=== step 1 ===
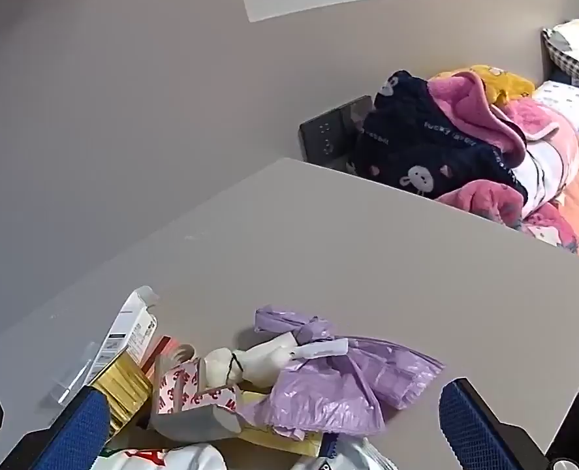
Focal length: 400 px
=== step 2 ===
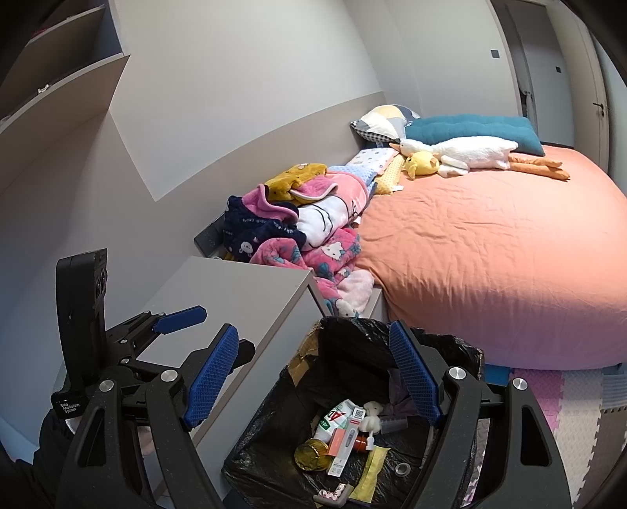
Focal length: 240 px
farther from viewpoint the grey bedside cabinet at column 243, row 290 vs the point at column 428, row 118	the point at column 428, row 118
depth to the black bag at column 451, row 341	31.2 cm
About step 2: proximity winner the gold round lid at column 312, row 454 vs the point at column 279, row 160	the gold round lid at column 312, row 454
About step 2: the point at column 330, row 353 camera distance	49.3 cm
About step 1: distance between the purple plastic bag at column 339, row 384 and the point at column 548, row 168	69.1 cm
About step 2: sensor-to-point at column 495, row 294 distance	56.7 cm
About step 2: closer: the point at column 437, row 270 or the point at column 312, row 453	the point at column 312, row 453
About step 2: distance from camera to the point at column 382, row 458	34.8 cm
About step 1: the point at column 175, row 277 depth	42.3 cm
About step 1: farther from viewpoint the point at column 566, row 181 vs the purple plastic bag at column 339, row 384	the point at column 566, row 181
